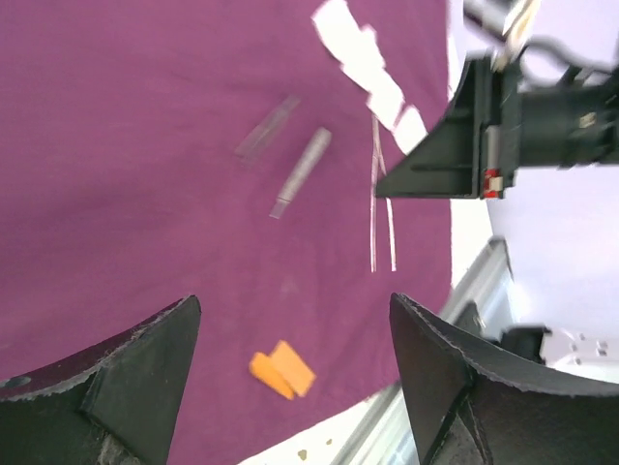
> Is the gripper more to the left than the purple cloth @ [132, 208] is?
no
> Estimate the distance from the camera to the purple cloth. In inches, please. Reply in plain English.
Around 10.3 inches.
